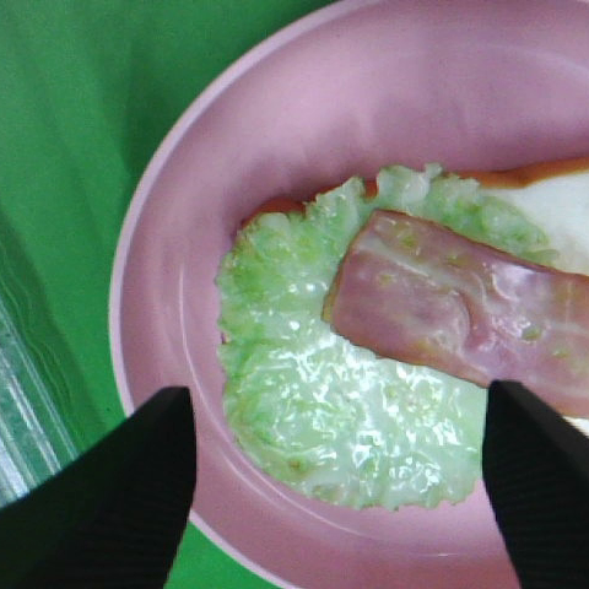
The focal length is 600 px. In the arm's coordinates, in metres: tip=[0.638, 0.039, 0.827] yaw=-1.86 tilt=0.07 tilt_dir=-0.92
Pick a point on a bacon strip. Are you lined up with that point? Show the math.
Bacon strip: at (420, 295)
Spot straight below the gripper: (325, 306)
Offset right in the picture: about 0.028 m
Offset up in the picture: about 0.005 m
Picture right, in the arm's axes = (cos(yaw), sin(yaw)) = (cos(-1.86), sin(-1.86)) = (-0.285, -0.958)
Picture up, in the arm's axes = (-sin(yaw), cos(yaw)) = (0.958, -0.285)
Move = offset right * picture right + offset up * picture up = 0.028 * (-0.285, -0.958) + 0.005 * (0.958, -0.285) = (-0.003, -0.028) m
Goal = tip + move = (0.638, 0.039) + (-0.003, -0.028) = (0.635, 0.011) m
Distance to move = sqrt((-0.003)^2 + (-0.028)^2) = 0.028 m
Lined up (within 0.02 m)? 0.028 >= 0.02, so no
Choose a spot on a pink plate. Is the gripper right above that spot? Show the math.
Pink plate: at (368, 85)
Spot straight below the gripper: (325, 306)
Offset right in the picture: about 0.011 m
Offset up in the picture: about 0.064 m
Picture right, in the arm's axes = (cos(yaw), sin(yaw)) = (cos(-1.86), sin(-1.86)) = (-0.285, -0.958)
Picture up, in the arm's axes = (-sin(yaw), cos(yaw)) = (0.958, -0.285)
Move = offset right * picture right + offset up * picture up = 0.011 * (-0.285, -0.958) + 0.064 * (0.958, -0.285) = (0.058, -0.029) m
Goal = tip + move = (0.638, 0.039) + (0.058, -0.029) = (0.696, 0.010) m
Distance to move = sqrt(0.058^2 + (-0.029)^2) = 0.065 m
Lined up (within 0.02 m)? 0.065 >= 0.02, so no
